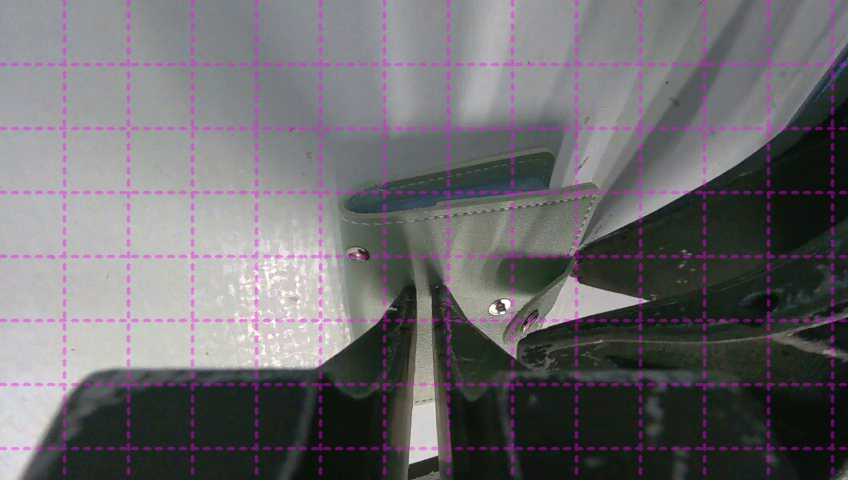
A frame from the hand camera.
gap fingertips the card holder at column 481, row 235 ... 3 cm
